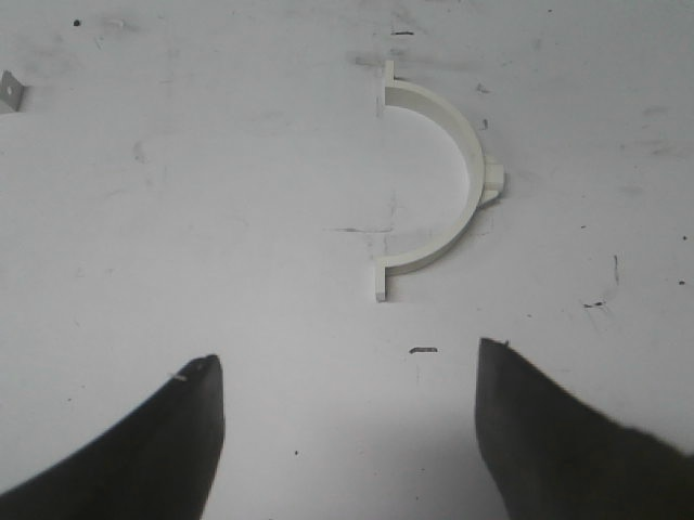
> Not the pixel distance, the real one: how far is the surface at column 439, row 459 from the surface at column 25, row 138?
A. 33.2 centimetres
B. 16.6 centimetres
A
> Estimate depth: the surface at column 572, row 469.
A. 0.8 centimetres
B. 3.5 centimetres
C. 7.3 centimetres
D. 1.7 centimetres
C
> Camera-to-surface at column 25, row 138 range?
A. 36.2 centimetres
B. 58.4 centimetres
A
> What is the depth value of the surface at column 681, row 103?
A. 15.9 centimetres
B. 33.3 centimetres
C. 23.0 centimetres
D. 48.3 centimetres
B
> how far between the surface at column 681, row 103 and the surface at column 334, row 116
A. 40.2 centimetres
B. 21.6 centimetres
B
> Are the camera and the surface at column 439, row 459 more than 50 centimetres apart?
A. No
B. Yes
A
